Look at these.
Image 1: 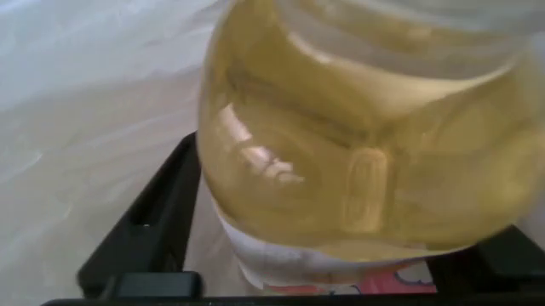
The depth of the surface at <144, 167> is 15.3 cm.
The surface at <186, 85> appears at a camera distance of 17.1 cm.
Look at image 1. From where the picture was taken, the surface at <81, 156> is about 14.9 cm away.
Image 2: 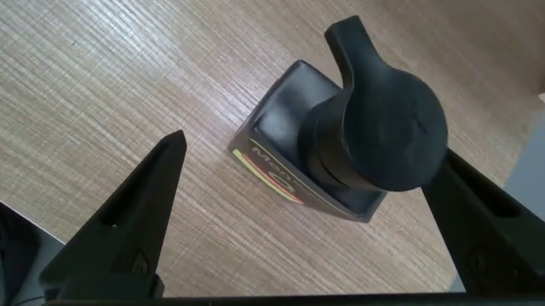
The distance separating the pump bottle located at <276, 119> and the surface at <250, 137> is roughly 1.5 cm.
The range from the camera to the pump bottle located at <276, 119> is 11.8 cm.
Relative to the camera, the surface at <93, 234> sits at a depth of 7.2 cm.
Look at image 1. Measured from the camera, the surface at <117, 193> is 15.1 cm away.
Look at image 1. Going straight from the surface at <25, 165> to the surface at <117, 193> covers 4.8 cm.
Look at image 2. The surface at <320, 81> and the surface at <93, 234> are 10.2 cm apart.
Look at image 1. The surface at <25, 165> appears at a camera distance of 14.4 cm.
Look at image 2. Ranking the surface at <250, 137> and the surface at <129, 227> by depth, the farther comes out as the surface at <250, 137>.
